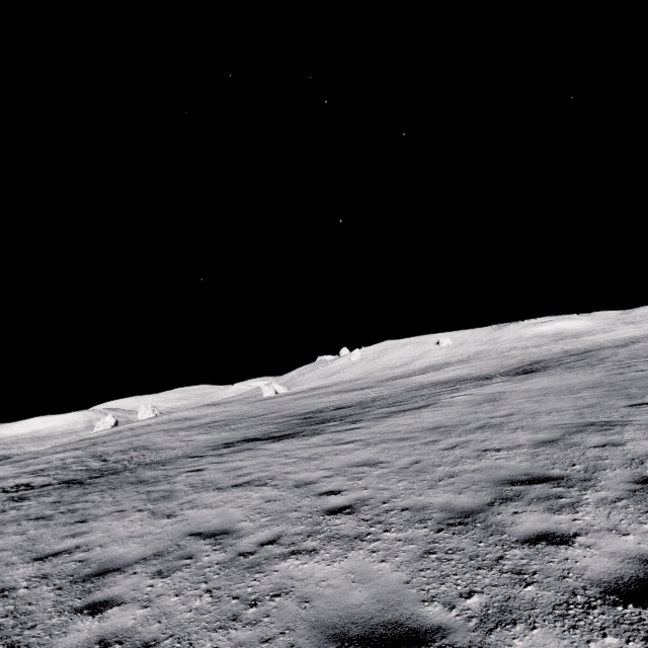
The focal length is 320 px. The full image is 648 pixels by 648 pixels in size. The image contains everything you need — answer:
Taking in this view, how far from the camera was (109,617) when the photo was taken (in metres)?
4.00

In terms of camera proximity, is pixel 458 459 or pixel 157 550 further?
pixel 458 459

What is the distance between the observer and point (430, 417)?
44.8 ft

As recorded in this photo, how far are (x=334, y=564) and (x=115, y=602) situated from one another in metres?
2.94

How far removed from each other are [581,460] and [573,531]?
2.80 m

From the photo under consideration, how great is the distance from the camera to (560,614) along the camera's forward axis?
9.28 ft

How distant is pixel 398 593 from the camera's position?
3.47m

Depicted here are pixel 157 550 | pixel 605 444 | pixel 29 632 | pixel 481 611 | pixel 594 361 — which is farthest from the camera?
pixel 594 361

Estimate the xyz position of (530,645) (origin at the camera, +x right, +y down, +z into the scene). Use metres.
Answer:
(1.65, 2.57, 2.59)

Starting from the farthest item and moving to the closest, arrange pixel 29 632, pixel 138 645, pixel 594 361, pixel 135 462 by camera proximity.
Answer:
pixel 594 361 → pixel 135 462 → pixel 29 632 → pixel 138 645

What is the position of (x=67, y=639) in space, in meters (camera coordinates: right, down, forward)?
(-2.95, 3.62, 3.72)

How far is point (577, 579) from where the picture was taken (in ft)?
10.5

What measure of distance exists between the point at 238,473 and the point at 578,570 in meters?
9.10

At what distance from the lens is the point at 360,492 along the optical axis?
261 inches

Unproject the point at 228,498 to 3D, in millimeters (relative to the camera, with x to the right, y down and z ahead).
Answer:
(-2335, 4262, 7906)

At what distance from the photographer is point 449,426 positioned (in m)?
11.2

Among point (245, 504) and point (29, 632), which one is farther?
point (245, 504)

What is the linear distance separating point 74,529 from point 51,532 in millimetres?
639

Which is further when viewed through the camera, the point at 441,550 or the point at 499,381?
the point at 499,381

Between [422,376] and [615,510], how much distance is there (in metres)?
41.2

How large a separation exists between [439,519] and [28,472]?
26874 millimetres

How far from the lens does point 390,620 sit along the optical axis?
313cm

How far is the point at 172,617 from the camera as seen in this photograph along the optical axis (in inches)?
149
